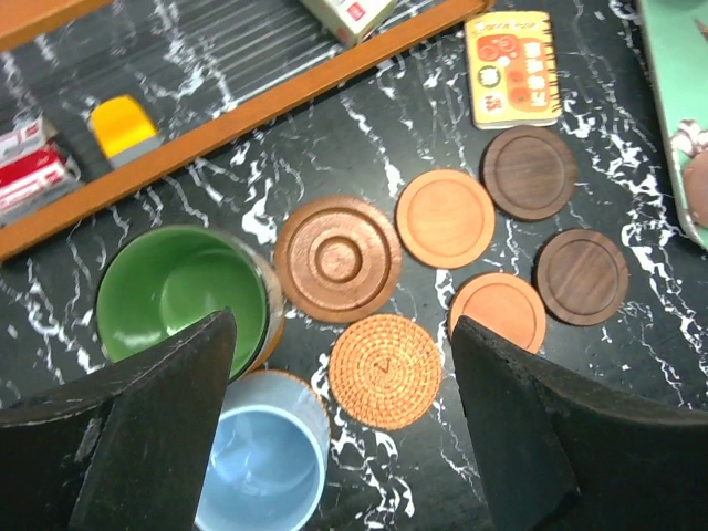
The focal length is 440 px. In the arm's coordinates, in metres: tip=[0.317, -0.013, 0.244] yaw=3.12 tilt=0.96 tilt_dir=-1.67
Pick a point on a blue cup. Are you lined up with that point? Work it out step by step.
Blue cup: at (260, 465)
Spot straight below the gripper: (315, 313)
Error right in the image ~ -0.043 m
Error up in the image ~ -0.124 m
Image right, in the arm's axes = (cos(yaw), sin(yaw)) = (cos(3.12), sin(3.12)) = (-1.000, 0.022)
Image up, in the arm's axes = (-sin(yaw), cos(yaw)) = (-0.022, -1.000)
Move = error right * image right + error up * image up = -0.043 * (-1.000, 0.022) + (-0.124) * (-0.022, -1.000) = (0.046, 0.123) m
Target = tip + move = (0.317, -0.013) + (0.046, 0.123) = (0.363, 0.110) m
Distance to move = sqrt(0.046**2 + 0.123**2) = 0.131 m
Lined up (within 0.02 m)? 0.131 >= 0.02, so no
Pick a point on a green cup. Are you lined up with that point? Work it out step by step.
Green cup: at (177, 293)
Spot straight below the gripper: (315, 313)
Error right in the image ~ -0.111 m
Error up in the image ~ 0.016 m
Image right, in the arm's axes = (cos(yaw), sin(yaw)) = (cos(3.12), sin(3.12)) = (-1.000, 0.022)
Image up, in the arm's axes = (-sin(yaw), cos(yaw)) = (-0.022, -1.000)
Move = error right * image right + error up * image up = -0.111 * (-1.000, 0.022) + 0.016 * (-0.022, -1.000) = (0.111, -0.018) m
Target = tip + move = (0.317, -0.013) + (0.111, -0.018) = (0.428, -0.031) m
Distance to move = sqrt(0.111**2 + (-0.018)**2) = 0.112 m
Lined up (within 0.02 m)? 0.112 >= 0.02, so no
